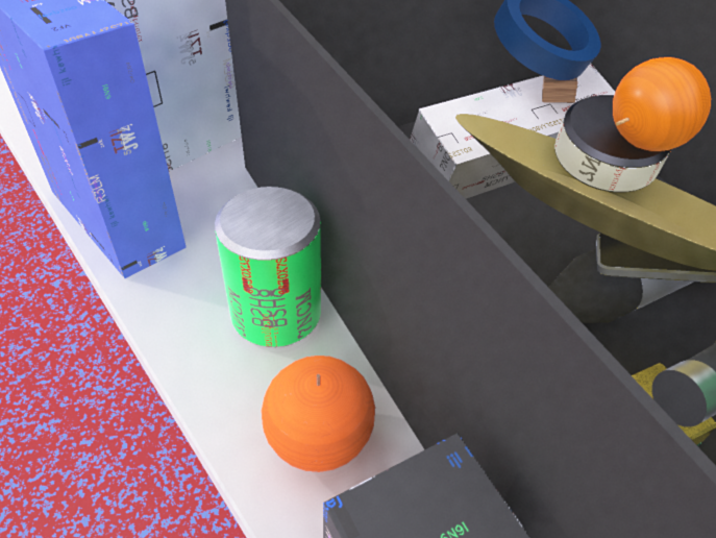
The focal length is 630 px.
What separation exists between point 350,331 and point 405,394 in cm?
8.7

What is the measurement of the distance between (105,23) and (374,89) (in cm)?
30.5

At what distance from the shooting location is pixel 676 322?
1.744 ft

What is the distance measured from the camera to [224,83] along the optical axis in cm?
63.0

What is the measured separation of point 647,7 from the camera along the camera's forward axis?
613mm

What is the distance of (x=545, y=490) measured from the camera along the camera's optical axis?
1.019 ft

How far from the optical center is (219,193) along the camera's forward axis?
2.050ft

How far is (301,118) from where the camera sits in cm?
45.1

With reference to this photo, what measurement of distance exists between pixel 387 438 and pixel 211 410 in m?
0.131

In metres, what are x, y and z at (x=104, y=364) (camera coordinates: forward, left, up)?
(1.263, 0.503, -0.189)

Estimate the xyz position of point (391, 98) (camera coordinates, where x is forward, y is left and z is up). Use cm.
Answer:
(67.6, -3.6, 18.5)

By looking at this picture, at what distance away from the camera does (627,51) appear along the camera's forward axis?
2.137 ft

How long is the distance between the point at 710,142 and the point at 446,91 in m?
0.277

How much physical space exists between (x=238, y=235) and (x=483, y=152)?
0.254 metres

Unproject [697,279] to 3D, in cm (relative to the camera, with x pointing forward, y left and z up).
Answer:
(44.7, -24.6, -0.8)

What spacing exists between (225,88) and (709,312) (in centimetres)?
50.2

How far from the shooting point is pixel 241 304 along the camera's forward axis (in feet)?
1.537

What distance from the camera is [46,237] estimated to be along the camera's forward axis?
1.492 metres
